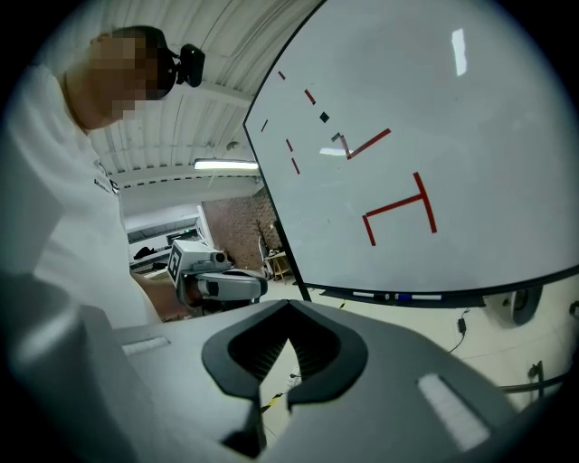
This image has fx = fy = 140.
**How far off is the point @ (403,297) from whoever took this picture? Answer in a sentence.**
In camera coordinates, the point @ (403,297) has a depth of 0.26 meters.

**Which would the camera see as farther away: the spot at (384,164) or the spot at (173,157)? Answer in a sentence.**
Between the spot at (384,164) and the spot at (173,157), the one lying at greater depth is the spot at (173,157).

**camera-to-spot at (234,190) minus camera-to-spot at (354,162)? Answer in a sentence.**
The depth offset of the spot at (234,190) relative to the spot at (354,162) is 2.89 meters.

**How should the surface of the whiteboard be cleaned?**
Gently, with a soft cloth.

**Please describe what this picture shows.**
A wide-angle view over a gripper's dark jaws shows a person in a white top with a device on the head, beside a large whiteboard bearing strips of red and dark material in a room with a white ceiling.

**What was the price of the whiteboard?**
The photo cannot tell its price.

